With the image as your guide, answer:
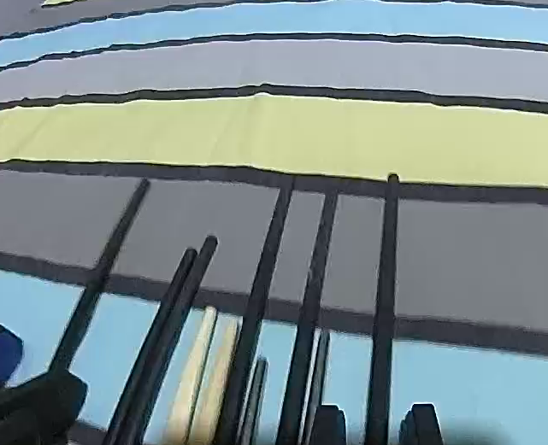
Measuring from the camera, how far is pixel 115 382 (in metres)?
0.146

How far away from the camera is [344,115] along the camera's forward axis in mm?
203

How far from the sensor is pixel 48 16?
39.6 cm

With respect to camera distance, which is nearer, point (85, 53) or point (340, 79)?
point (340, 79)

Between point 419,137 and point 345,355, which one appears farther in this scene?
point 419,137

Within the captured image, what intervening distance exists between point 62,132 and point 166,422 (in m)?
0.171

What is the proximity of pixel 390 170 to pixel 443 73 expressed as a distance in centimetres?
6.6

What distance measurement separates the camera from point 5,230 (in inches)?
8.22

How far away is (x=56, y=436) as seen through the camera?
0.136 m

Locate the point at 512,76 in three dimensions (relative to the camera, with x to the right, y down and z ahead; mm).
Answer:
(97, -65, 201)

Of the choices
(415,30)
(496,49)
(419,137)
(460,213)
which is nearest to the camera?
(460,213)

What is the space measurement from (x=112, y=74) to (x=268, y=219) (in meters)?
0.160

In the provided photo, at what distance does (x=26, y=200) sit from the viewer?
0.719 ft

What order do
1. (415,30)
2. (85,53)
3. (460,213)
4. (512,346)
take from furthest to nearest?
1. (85,53)
2. (415,30)
3. (460,213)
4. (512,346)

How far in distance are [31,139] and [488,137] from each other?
219mm

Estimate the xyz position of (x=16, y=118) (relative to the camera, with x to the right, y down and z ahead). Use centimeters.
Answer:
(-15.1, -6.3, 27.7)

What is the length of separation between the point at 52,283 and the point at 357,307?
111 millimetres

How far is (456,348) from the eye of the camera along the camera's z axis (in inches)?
4.98

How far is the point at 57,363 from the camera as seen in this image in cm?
15.6

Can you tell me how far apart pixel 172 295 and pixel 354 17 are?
17.9 cm

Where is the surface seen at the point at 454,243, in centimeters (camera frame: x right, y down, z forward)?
(5.3, 0.6, 14.9)

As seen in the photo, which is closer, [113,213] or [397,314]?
[397,314]

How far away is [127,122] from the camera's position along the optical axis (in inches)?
9.37
